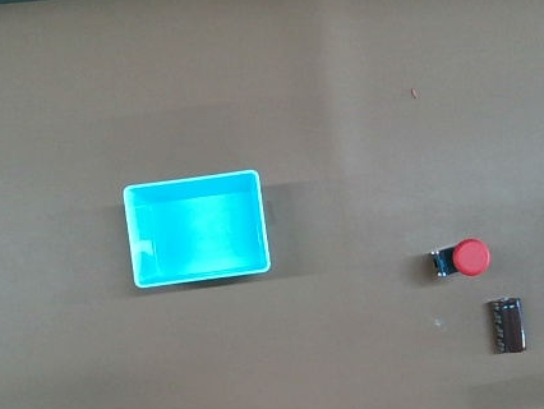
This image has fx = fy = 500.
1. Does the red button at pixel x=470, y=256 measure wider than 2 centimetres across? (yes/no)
yes
